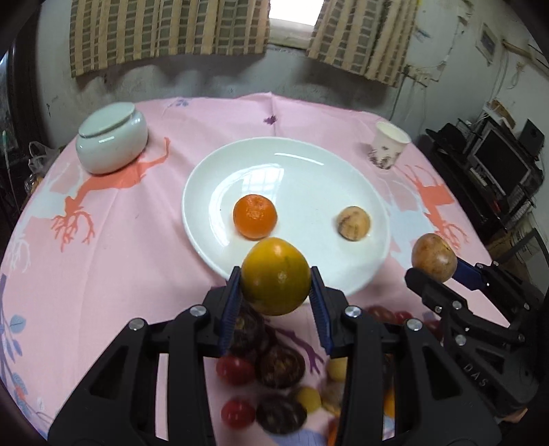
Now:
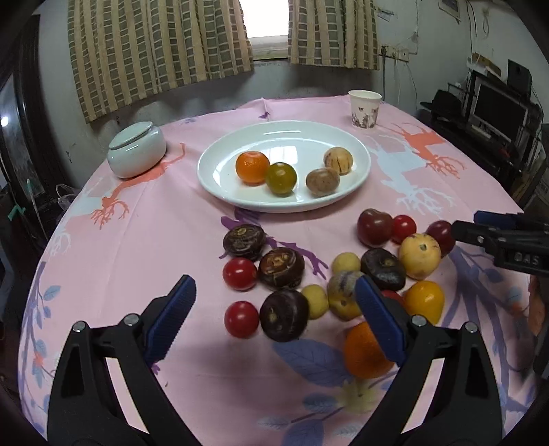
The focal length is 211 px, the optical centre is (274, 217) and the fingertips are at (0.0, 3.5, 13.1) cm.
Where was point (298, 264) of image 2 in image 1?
[300, 374]
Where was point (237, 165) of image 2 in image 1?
[236, 212]
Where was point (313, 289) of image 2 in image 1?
[309, 393]
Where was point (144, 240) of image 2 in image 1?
[115, 291]
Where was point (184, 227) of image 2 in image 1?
[162, 285]
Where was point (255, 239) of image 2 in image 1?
[254, 334]
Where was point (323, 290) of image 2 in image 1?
[318, 392]
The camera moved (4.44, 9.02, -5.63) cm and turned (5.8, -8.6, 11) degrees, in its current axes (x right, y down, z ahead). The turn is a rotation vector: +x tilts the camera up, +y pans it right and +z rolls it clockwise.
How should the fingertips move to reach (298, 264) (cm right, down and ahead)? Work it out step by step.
In image 1: (300, 374)
Lens distortion: too large to triangulate
Estimated depth ≈ 17.2 cm
Right of the camera = (x - centre x) * depth / focal length = (298 - 274) * 17.2 / 211 = 2.0 cm
Down from the camera = (y - centre y) * depth / focal length = (264 - 217) * 17.2 / 211 = 3.8 cm
From the fingertips = (right, down, depth) - fingertips = (2.0, 3.8, 17.2) - (0.0, 3.5, 13.1) = (2.0, 0.3, 4.1) cm
Between the fingers? no
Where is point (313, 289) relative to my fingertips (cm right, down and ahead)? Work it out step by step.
In image 1: (309, 393)
Lens distortion: too large to triangulate
Estimated depth ≈ 15.7 cm
Right of the camera ≈ 3.0 cm
Down from the camera ≈ 5.6 cm
From the fingertips = (right, down, depth) - fingertips = (3.0, 5.6, 15.7) - (0.0, 3.5, 13.1) = (3.0, 2.1, 2.6) cm
Between the fingers? no
